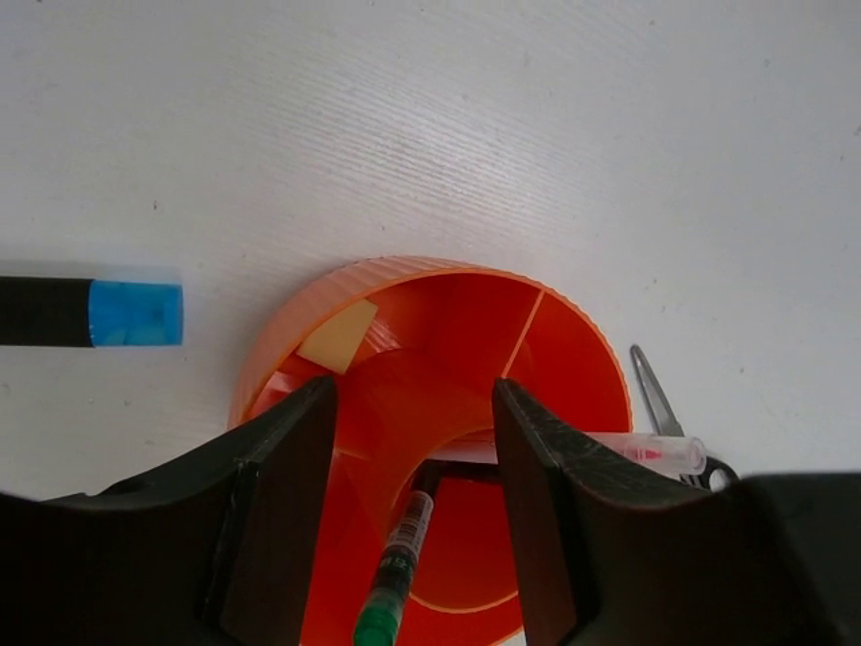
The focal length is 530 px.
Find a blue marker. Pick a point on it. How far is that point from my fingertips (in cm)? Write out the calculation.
Where the fingertips would meet: at (413, 388), depth ≈ 14.9 cm
Blue marker: at (73, 312), depth ≈ 19.8 cm
Ahead = object depth − fingertip depth = 19.8 − 14.9 = 4.9 cm
Right of the fingertips ≈ -13.1 cm
Down from the fingertips ≈ -2.3 cm
Distance = √(ahead² + right² + down²) = √(4.9² + (-13.1)² + (-2.3)²) = 14.2 cm
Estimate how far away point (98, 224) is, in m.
0.208
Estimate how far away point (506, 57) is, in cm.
25.2
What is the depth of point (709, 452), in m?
0.354
